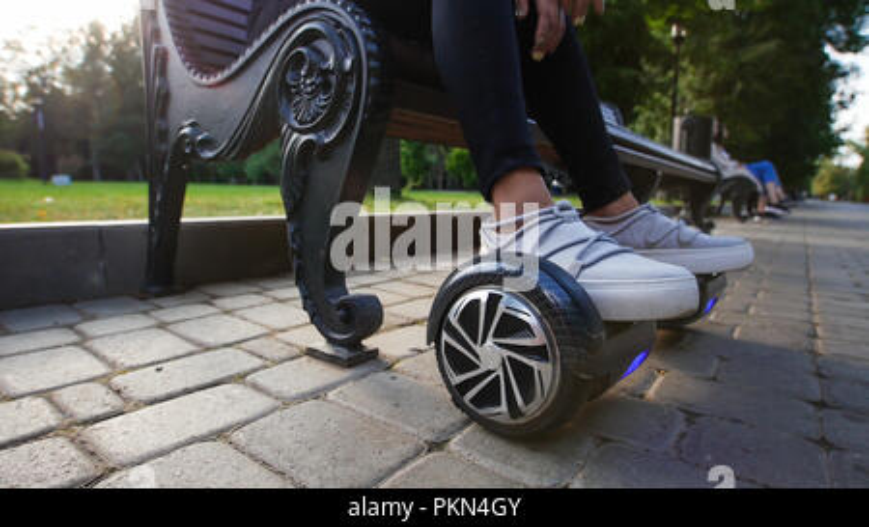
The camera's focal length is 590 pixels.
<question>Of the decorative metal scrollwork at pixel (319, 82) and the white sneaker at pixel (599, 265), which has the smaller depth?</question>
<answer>The white sneaker.</answer>
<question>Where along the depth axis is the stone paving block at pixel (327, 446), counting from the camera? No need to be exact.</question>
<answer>Around 58 cm.</answer>
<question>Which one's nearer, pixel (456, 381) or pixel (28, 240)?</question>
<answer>Pixel (456, 381).</answer>
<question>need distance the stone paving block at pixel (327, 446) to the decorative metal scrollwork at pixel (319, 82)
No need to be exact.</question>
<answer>Around 45 cm.</answer>
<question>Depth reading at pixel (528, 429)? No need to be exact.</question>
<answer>Around 58 cm.</answer>
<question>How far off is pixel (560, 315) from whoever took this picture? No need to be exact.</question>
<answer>Around 55 cm.</answer>
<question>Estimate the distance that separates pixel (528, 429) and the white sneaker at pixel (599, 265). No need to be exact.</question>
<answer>Around 18 cm.</answer>
